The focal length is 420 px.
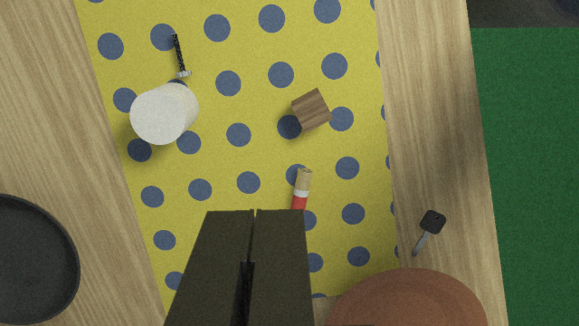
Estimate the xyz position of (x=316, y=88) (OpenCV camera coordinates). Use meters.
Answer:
(0.024, -0.067, 0.379)

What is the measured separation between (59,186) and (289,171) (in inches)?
9.01

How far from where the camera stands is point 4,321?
1.400ft

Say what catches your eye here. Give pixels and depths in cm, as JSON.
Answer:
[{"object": "cylinder", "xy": [164, 113], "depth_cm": 34.0}, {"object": "key", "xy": [429, 228], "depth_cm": 42.0}, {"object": "bowl", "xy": [34, 263], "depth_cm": 43.9}, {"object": "cube", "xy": [311, 110], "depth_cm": 36.1}, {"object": "battery", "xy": [301, 188], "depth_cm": 39.6}, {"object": "bolt", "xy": [180, 58], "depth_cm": 36.7}]

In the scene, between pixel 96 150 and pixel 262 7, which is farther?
pixel 96 150

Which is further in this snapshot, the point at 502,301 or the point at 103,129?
the point at 502,301

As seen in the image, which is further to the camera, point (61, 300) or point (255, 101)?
point (61, 300)

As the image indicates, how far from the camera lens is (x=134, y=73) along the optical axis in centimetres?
38.1

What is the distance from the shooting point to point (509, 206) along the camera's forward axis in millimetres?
1430

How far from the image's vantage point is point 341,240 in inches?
16.84

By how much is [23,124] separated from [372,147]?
331 mm

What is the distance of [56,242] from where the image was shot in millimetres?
431

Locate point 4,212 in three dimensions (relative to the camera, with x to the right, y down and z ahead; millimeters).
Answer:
(-285, 49, 421)

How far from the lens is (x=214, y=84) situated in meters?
0.38

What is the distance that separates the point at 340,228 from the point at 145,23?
0.26 meters

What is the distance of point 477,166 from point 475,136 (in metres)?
0.03

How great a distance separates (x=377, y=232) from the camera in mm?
424

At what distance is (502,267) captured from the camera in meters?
1.50
